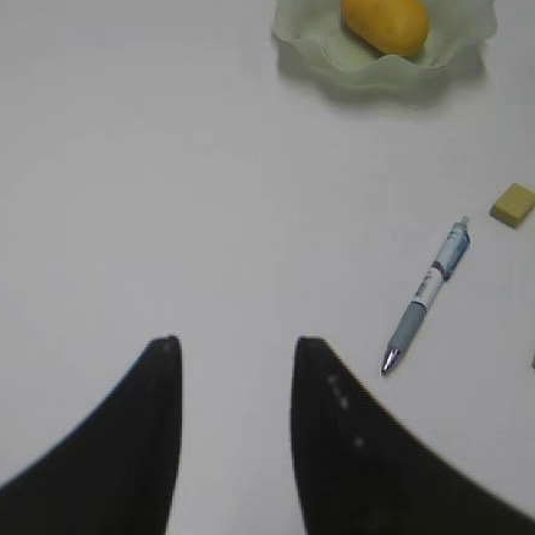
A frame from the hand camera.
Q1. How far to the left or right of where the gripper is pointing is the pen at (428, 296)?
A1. Should be 13.4 cm right.

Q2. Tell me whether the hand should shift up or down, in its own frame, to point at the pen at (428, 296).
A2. Shift down.

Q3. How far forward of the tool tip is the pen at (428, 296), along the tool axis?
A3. Close to 26.0 cm.

